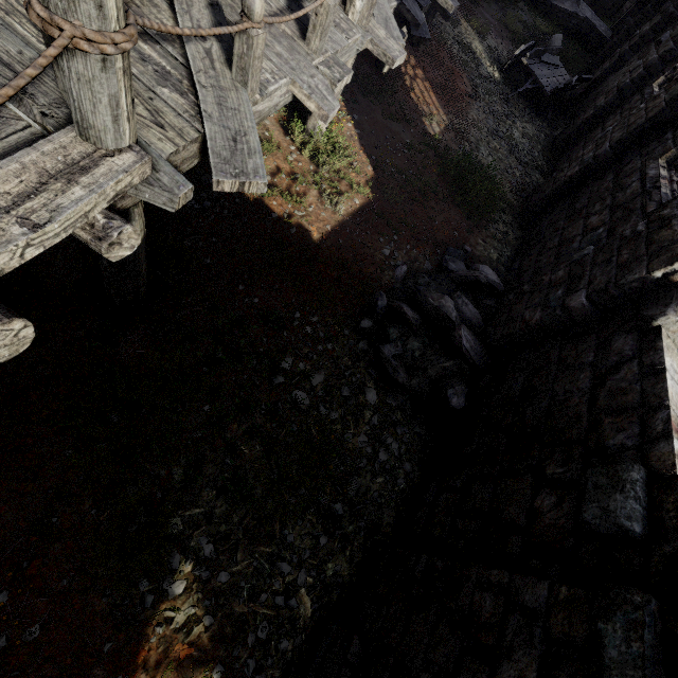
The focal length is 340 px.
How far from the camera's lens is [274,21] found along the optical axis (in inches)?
127

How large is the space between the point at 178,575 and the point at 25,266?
3896 millimetres

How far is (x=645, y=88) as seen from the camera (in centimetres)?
913

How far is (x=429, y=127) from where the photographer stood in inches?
351

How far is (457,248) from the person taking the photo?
754 cm

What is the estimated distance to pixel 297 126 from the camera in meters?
6.29

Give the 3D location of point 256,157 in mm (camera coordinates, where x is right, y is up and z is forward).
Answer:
(-766, 1695, 3162)

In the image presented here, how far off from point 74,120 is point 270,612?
15.8 ft

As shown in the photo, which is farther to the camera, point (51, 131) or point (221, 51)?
point (221, 51)

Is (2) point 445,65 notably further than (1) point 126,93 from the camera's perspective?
Yes

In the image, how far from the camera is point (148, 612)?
10.9 ft

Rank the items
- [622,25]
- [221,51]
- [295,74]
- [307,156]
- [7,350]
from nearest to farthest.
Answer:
[7,350]
[221,51]
[295,74]
[307,156]
[622,25]

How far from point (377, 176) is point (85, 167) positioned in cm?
608

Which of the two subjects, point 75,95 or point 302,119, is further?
point 302,119

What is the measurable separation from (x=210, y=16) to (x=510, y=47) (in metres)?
15.8

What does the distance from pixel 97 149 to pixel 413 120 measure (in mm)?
8155

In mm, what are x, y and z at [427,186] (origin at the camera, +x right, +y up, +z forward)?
(2064, 3547, 7910)

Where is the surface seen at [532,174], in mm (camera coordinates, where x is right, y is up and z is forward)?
(5935, 5057, 10406)

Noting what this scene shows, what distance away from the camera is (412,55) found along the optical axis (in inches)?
391

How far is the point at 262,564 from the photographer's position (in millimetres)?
3865

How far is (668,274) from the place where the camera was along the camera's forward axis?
3.76 meters

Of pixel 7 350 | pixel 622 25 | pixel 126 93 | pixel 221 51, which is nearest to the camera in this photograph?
pixel 7 350

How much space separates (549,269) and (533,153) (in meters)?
6.83
